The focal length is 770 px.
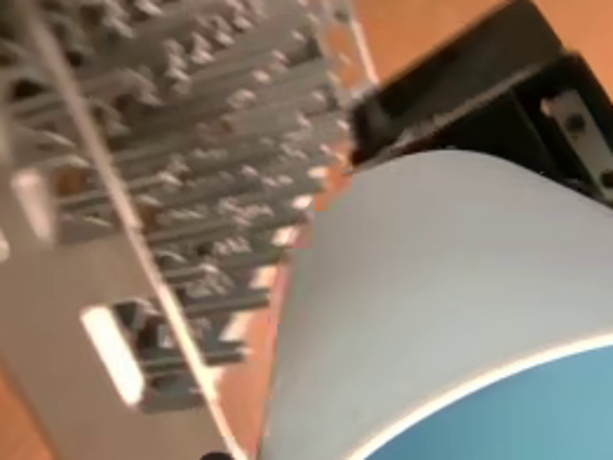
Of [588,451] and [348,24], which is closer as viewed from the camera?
[588,451]

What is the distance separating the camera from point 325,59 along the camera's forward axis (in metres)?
0.69

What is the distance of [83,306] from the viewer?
34.3cm

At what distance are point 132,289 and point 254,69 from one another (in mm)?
336

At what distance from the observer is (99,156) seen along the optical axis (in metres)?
0.31

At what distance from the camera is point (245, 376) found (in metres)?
0.61

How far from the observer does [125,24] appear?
496 mm

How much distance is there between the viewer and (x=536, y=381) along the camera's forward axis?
4.74 inches

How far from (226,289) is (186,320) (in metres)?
0.04

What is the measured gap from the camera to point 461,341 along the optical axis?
2.82 inches

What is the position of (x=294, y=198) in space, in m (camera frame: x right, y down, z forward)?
(-0.010, -0.024, 0.581)

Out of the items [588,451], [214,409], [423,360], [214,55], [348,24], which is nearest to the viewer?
[423,360]

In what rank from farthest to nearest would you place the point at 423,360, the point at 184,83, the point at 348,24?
the point at 348,24, the point at 184,83, the point at 423,360

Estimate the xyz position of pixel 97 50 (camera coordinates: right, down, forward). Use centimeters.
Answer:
(-12.8, -11.0, 45.7)

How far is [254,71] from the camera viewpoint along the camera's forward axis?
2.060ft

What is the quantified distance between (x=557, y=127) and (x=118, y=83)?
1.075 ft

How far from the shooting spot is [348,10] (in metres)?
0.72

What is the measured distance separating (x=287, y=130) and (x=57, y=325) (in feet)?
1.03

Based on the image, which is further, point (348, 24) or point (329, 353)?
point (348, 24)

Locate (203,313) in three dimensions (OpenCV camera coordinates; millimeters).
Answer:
(-65, 52, 472)

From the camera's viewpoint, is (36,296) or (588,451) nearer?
(588,451)

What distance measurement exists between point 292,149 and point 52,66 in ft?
1.09

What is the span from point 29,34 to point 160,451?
0.21 metres
